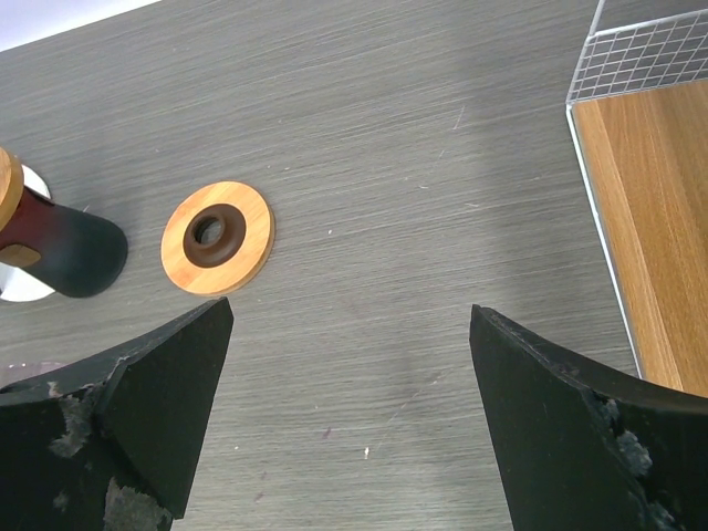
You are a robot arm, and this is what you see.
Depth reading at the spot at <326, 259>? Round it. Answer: 16 inches
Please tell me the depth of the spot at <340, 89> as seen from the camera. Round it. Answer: 18 inches
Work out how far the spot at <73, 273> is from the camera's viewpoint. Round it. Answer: 16 inches
